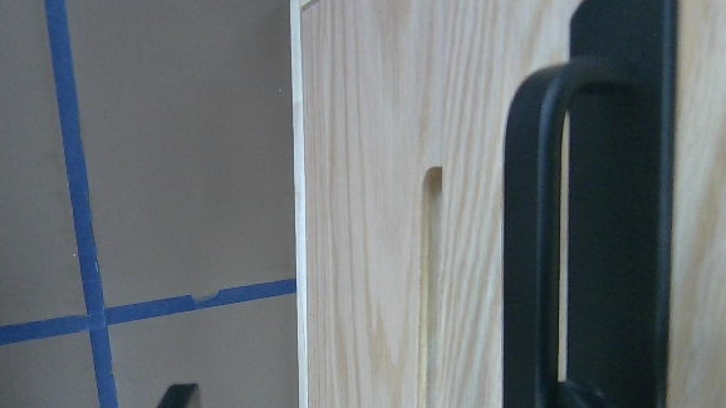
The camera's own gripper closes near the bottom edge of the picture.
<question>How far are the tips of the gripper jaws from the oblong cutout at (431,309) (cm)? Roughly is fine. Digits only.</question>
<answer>9</answer>
